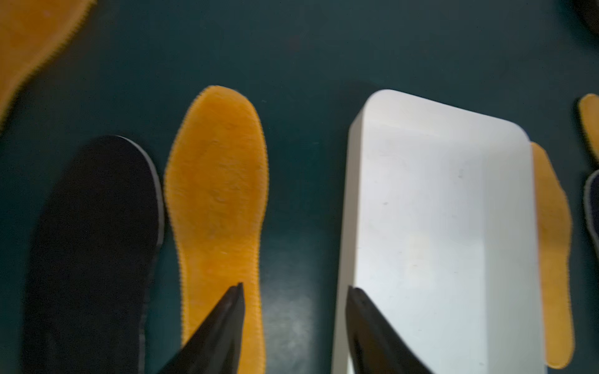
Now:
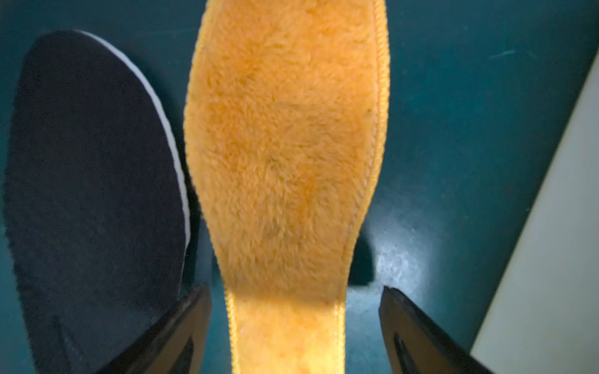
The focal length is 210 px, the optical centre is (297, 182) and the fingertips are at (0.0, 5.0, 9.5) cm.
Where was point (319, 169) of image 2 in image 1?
[237, 195]
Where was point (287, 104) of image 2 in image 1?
[221, 166]
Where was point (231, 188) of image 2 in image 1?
[190, 207]
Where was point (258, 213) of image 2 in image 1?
[204, 220]
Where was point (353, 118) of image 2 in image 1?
[251, 170]
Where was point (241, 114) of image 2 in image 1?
[196, 170]
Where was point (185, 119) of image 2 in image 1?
[167, 174]
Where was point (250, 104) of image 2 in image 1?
[201, 165]
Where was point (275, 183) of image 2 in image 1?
[213, 203]
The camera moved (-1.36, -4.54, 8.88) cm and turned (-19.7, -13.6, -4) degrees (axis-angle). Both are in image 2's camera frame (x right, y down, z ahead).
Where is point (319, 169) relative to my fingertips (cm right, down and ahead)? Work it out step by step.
Same point in image 1: (237, 195)
Lens distortion: small
With the camera's turn undone = (237, 195) rotated by (19.7, 13.6, 4) degrees = (289, 119)
Parallax in y = 119 − 169 = -50 px
Pixels from centre = 119 − 182 = -63 px
Depth = (focal length × move down − pixels from centre × move ahead) / parallax = (210 × (-4.54) − (-63) × 8.88) / (-50) = (-953.4 − (-559.44)) / (-50) = -393.96 / (-50) = 7.9 cm
Right of the camera = (x − centre x) × depth / focal length = (319 − 297) × 7.9 / 210 = 0.8 cm
Down from the camera = (y − centre y) × depth / focal length = (169 − 182) × 7.9 / 210 = -0.5 cm
From the fingertips = (right, down, depth) − fingertips = (0.8, -0.5, 7.9) − (0.0, 5.0, 9.5) = (0.8, -5.5, -1.6) cm
Is that point where the fingertips would close? no
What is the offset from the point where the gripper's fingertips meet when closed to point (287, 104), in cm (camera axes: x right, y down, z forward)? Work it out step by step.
Same point in image 1: (221, 166)
Lens distortion: small, but non-square pixels can throw off triangulation
Depth by eye ≈ 7.7 cm
Right of the camera ≈ -0.4 cm
Down from the camera ≈ -2.7 cm
From the fingertips = (right, down, depth) − fingertips = (-0.4, -2.7, 7.7) − (0.0, 5.0, 9.5) = (-0.4, -7.7, -1.8) cm
Is that point where the fingertips would close? no
